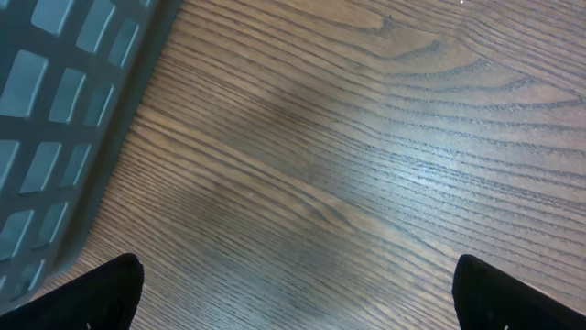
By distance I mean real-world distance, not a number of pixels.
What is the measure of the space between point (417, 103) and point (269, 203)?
11.9 cm

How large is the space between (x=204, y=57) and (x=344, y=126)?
0.110 metres

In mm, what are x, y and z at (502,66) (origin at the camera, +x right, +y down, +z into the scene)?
(134, -64, 190)

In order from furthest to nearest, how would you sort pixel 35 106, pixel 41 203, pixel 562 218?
pixel 562 218 > pixel 41 203 > pixel 35 106

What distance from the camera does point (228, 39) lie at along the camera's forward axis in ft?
0.685

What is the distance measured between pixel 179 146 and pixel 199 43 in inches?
2.93

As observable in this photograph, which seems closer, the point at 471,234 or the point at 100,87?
the point at 100,87

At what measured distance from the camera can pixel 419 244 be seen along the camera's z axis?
194mm

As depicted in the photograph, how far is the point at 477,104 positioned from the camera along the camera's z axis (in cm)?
19.1

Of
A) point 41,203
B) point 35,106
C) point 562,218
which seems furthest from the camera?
point 562,218

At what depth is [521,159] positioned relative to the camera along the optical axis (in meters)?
0.188

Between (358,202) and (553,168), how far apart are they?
124mm

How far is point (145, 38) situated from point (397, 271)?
0.708ft

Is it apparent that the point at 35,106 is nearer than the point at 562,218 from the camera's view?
Yes

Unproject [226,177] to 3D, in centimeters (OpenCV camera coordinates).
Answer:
(-4.7, 0.8, 20.8)

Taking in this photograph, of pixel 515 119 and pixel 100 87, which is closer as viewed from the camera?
pixel 100 87

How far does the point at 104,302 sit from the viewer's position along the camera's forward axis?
0.254ft

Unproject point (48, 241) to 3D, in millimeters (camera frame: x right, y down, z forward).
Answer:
(-139, 43, 166)

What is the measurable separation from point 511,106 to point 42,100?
25.5 centimetres

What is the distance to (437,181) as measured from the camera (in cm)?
19.3

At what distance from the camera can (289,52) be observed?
204 mm

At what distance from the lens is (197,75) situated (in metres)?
0.211

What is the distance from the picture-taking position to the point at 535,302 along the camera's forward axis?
6.5 centimetres
